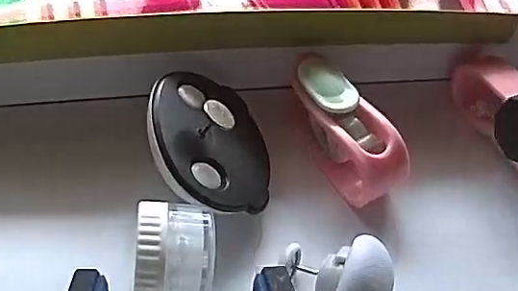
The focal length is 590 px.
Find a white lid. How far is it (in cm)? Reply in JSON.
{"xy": [172, 256], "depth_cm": 13.5}
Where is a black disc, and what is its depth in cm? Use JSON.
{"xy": [206, 141], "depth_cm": 16.5}
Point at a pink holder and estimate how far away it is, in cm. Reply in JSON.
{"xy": [351, 131], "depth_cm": 17.4}
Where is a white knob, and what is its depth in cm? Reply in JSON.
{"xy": [357, 284], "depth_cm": 13.7}
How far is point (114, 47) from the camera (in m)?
0.179
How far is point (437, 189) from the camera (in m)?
0.183
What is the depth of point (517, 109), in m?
0.145
